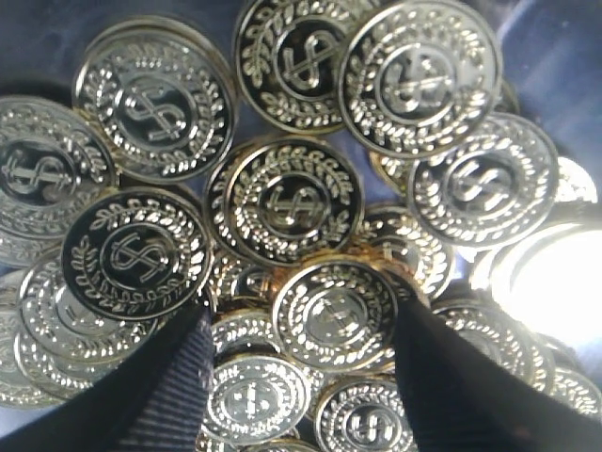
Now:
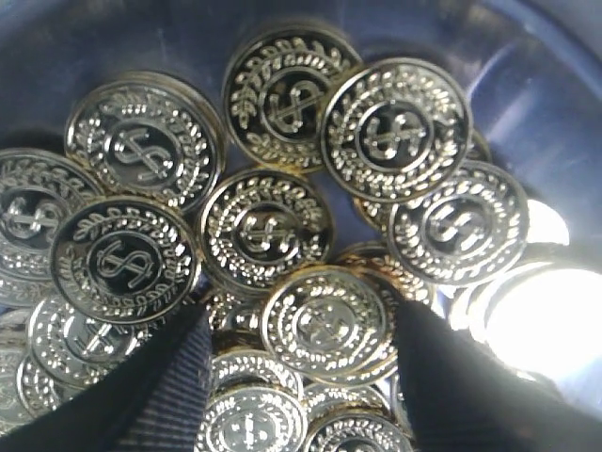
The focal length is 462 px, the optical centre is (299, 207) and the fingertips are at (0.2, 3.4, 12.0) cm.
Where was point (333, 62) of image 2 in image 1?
[350, 8]
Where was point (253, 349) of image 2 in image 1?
[263, 313]
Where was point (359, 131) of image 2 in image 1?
[380, 79]
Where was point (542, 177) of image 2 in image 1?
[573, 133]
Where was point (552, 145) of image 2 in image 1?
[586, 97]
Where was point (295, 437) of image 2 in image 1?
[297, 408]
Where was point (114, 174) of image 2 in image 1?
[123, 132]
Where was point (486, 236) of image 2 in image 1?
[512, 195]
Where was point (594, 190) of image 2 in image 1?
out of view
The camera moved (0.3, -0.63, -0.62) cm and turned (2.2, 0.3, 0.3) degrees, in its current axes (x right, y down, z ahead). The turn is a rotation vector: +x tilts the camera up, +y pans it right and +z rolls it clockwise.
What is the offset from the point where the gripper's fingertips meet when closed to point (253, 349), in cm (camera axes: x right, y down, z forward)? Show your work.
Same point in image 1: (263, 313)
Lens distortion: small
Without the rotation = (263, 313) rotated by (-2.2, -0.3, -0.3) degrees = (261, 332)
Shift in y = 332 − 349 = -17 px
Pixels from centre = 332 − 207 = 125 px
Depth = (focal length × move down − pixels from centre × move ahead) / shift = (462 × (-0.63) − 125 × (-0.62)) / (-17) = (-291.06 − (-77.5)) / (-17) = -213.56 / (-17) = 12.6 cm
Right of the camera = (x − centre x) × depth / focal length = (253 − 299) × 12.6 / 462 = -1.3 cm
Down from the camera = (y − centre y) × depth / focal length = (349 − 207) × 12.6 / 462 = 3.9 cm
Offset = (right, down, depth) − fingertips = (-1.3, 3.9, 12.6) − (0.2, 3.4, 12.0) = (-1.5, 0.5, 0.6) cm
Between the fingers? yes
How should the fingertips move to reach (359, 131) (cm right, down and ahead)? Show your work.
Same point in image 1: (380, 79)
Lens distortion: small
Without the rotation = (380, 79) rotated by (-2.2, -0.3, -0.3) degrees = (376, 98)
Shift in y = 98 − 131 = -33 px
Pixels from centre = 98 − 207 = -109 px
Depth = (focal length × move down − pixels from centre × move ahead) / shift = (462 × (-0.63) − (-109) × (-0.62)) / (-33) = (-291.06 − 67.58) / (-33) = -358.64 / (-33) = 10.9 cm
Right of the camera = (x − centre x) × depth / focal length = (359 − 299) × 10.9 / 462 = 1.4 cm
Down from the camera = (y − centre y) × depth / focal length = (131 − 207) × 10.9 / 462 = -1.8 cm
Offset = (right, down, depth) − fingertips = (1.4, -1.8, 10.9) − (0.2, 3.4, 12.0) = (1.2, -5.2, -1.1) cm
Between the fingers? no
